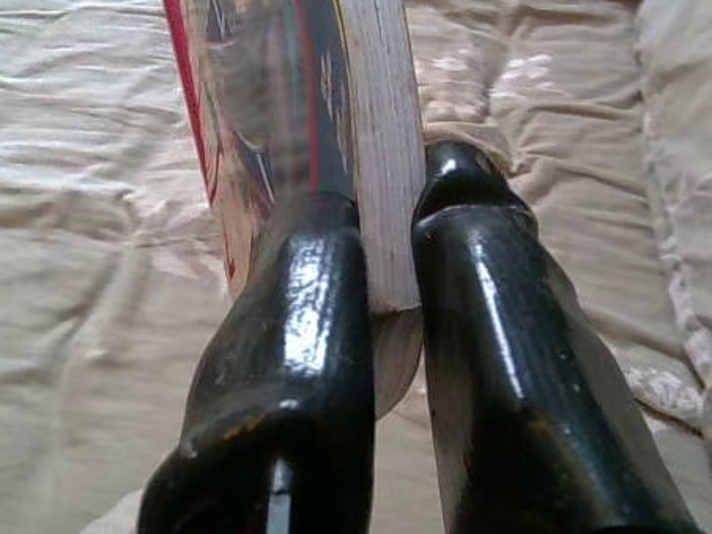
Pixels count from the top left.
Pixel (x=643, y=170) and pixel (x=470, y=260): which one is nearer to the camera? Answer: Pixel (x=470, y=260), by the look of it.
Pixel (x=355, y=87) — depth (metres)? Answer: It's about 0.077 m away.
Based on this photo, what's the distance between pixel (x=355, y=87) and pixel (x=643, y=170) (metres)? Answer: 0.494 m
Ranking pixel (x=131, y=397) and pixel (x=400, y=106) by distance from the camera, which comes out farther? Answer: It would be pixel (x=131, y=397).
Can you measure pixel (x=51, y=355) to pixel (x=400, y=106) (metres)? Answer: roughly 0.399 m
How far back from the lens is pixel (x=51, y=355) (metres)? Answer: Somewhere near 0.413 m.
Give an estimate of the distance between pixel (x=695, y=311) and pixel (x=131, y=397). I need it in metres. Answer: Roughly 0.356 m.
